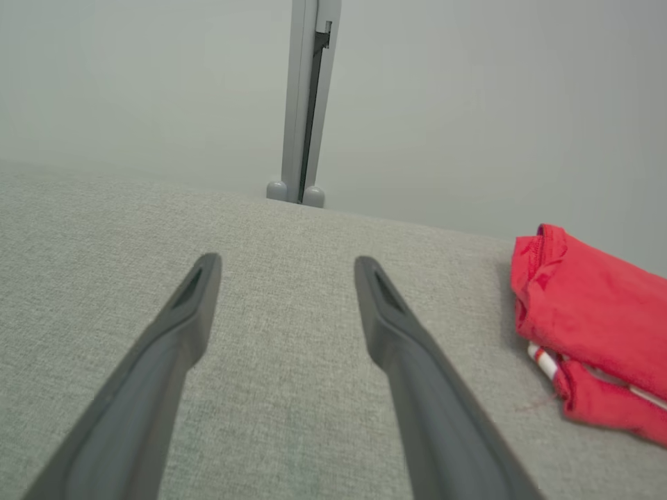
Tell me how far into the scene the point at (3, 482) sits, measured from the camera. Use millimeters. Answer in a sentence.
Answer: The point at (3, 482) sits 114 millimeters from the camera.
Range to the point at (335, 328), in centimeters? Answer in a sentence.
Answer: From where the picture was taken, the point at (335, 328) is about 20.7 centimeters away.
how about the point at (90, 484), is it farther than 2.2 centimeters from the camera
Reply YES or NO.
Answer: YES
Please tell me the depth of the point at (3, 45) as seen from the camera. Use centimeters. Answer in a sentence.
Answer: The camera sees the point at (3, 45) at a depth of 51.1 centimeters.
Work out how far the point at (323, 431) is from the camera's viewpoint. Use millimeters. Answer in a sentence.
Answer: The z-distance from the camera to the point at (323, 431) is 157 millimeters.
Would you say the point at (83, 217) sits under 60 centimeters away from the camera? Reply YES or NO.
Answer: YES
